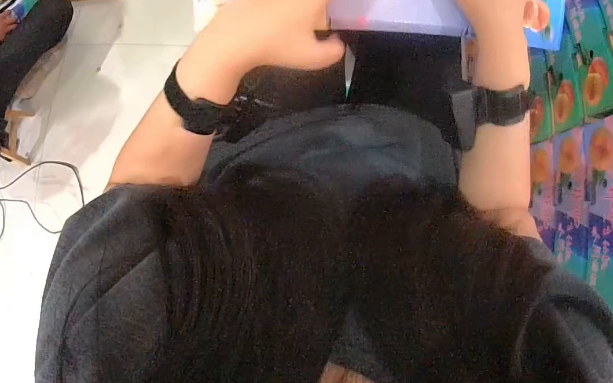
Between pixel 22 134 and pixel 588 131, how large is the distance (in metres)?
1.463

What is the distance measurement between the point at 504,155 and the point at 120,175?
1.262 ft

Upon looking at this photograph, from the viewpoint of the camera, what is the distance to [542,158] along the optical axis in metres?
0.608

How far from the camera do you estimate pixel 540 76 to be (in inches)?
23.00

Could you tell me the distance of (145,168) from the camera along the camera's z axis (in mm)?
308

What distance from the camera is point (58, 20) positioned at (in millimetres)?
759

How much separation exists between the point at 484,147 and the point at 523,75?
8.3 cm

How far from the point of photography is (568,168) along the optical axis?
1.688 feet

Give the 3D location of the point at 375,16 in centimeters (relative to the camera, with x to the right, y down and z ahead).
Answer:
(6.6, -15.9, 29.4)

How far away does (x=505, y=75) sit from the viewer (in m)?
0.274

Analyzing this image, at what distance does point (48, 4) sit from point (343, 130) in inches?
39.72

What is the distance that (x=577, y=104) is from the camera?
48.4cm

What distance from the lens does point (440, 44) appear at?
43.9 cm

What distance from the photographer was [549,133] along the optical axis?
0.582m

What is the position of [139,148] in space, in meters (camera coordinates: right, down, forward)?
(-0.156, -0.036, 0.305)

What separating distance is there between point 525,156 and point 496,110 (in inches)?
2.53

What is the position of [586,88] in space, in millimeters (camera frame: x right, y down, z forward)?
(487, -150, 449)
